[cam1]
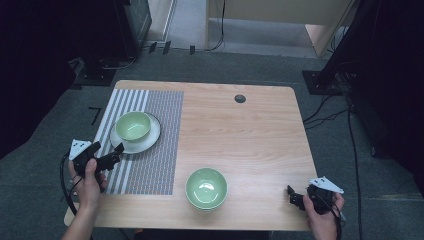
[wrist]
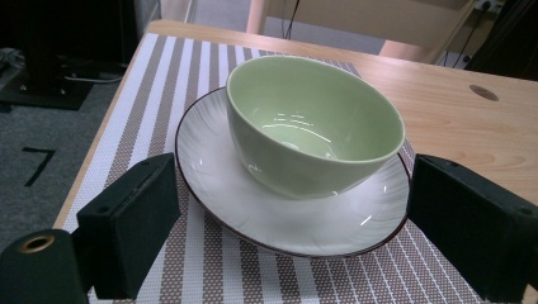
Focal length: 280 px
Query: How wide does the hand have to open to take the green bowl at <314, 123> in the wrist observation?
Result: 11.8 cm
